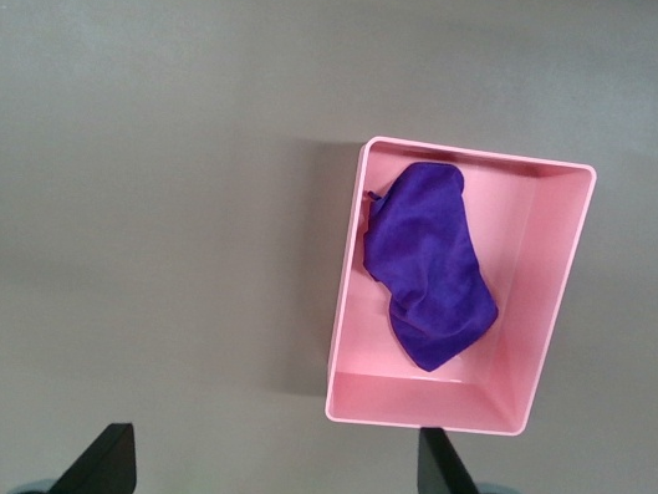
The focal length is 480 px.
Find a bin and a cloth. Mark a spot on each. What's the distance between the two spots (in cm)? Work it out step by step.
Bin: pixel (342, 298), depth ≈ 53.5 cm
Cloth: pixel (428, 268), depth ≈ 58.3 cm
Gap in the image plane ≈ 11.2 cm
Depth gap = 58.3 - 53.5 = 4.8 cm
Distance = √(gap in the image plane² + depth gap²) = √(11.2² + 4.8²) = 12.2 cm
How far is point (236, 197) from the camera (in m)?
0.58
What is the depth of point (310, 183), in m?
0.58
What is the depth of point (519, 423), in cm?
57.2
